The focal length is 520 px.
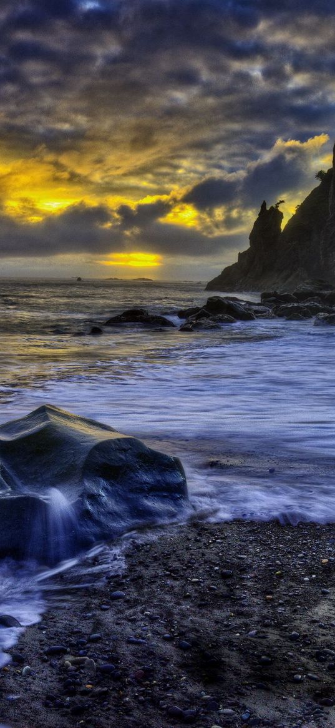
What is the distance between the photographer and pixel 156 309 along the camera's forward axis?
3281 centimetres

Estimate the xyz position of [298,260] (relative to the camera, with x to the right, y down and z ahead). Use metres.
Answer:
(17.84, -14.02, 71.25)

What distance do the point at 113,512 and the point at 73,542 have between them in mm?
346

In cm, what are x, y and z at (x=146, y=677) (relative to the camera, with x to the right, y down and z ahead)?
(-8, 113, 189)

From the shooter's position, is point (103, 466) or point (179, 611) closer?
point (179, 611)

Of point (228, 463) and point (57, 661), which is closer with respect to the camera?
point (57, 661)

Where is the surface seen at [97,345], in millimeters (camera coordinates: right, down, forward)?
(-2094, -556, 15539)

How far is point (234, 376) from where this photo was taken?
386 inches

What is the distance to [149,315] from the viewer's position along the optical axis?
22844 mm

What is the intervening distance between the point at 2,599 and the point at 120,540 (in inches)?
29.7

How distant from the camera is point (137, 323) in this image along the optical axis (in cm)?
2223

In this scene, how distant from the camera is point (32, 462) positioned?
352 cm

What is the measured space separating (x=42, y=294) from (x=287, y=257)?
37.3 meters

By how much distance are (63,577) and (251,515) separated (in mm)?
1335

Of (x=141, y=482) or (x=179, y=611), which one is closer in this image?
(x=179, y=611)

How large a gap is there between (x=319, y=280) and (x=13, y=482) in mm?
45387

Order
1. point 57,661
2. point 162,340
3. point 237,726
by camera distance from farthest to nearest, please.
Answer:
point 162,340 → point 57,661 → point 237,726

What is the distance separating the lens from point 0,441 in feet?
12.2

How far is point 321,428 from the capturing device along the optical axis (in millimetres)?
5605

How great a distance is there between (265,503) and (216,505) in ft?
1.14

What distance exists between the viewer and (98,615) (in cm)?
230

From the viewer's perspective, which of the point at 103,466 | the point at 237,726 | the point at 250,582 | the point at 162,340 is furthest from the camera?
the point at 162,340

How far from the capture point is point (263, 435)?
5.35 metres
